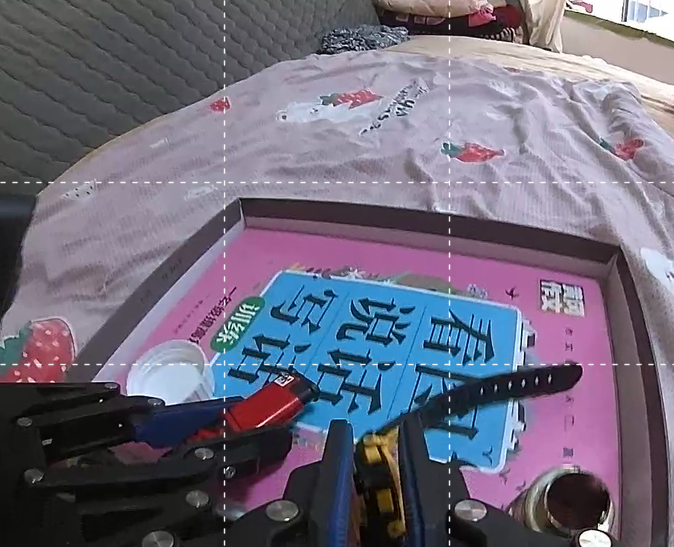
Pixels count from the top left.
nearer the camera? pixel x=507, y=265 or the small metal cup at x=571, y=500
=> small metal cup at x=571, y=500
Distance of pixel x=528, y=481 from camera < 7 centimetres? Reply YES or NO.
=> NO.
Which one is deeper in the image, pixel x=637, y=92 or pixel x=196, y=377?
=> pixel x=637, y=92
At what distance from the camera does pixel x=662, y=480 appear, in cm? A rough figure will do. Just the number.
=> 11
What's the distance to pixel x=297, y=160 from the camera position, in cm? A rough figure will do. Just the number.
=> 45
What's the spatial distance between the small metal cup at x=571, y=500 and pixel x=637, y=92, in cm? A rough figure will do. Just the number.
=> 82
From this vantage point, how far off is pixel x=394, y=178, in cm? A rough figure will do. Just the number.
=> 40
